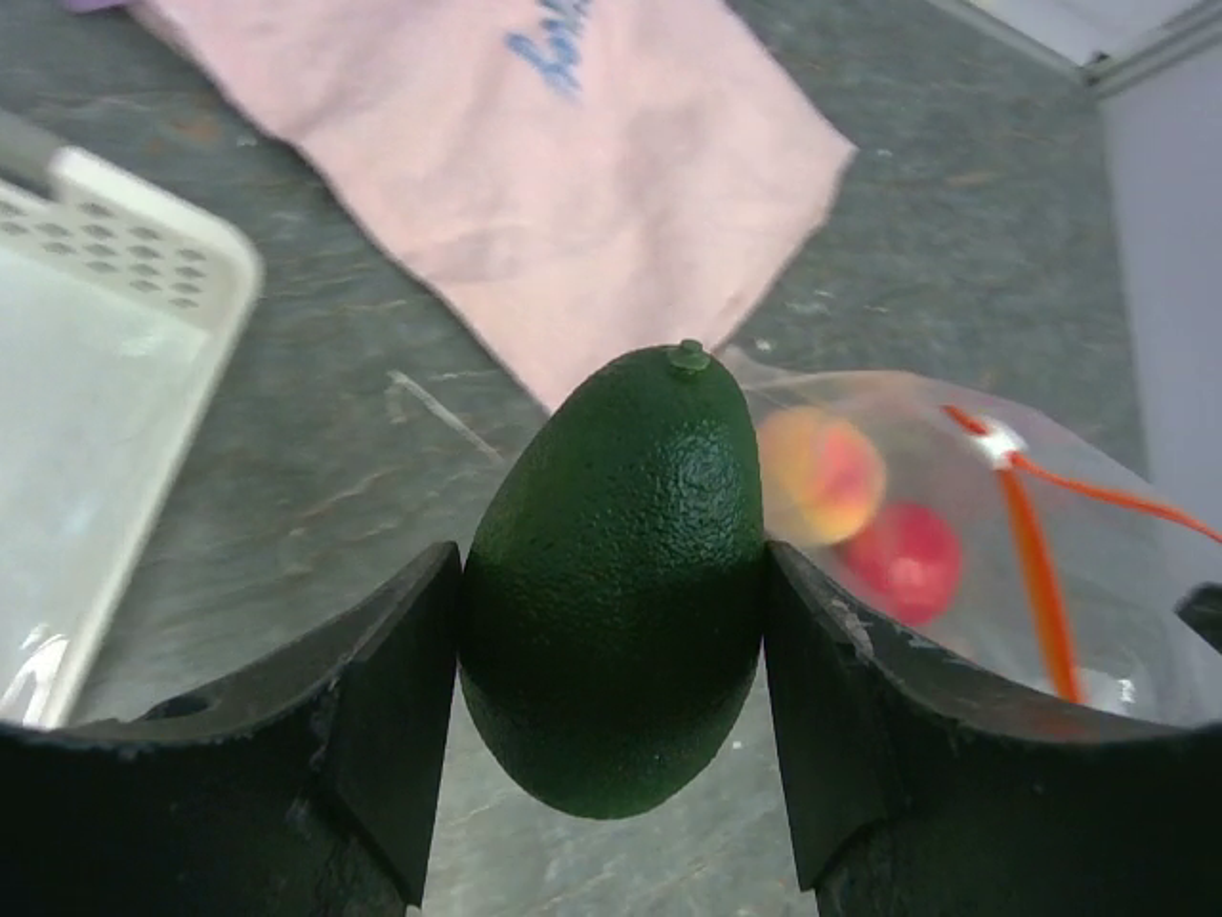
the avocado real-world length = 0.08 m
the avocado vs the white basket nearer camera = The avocado
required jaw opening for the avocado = 0.05 m
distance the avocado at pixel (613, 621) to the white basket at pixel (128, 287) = 0.28 m
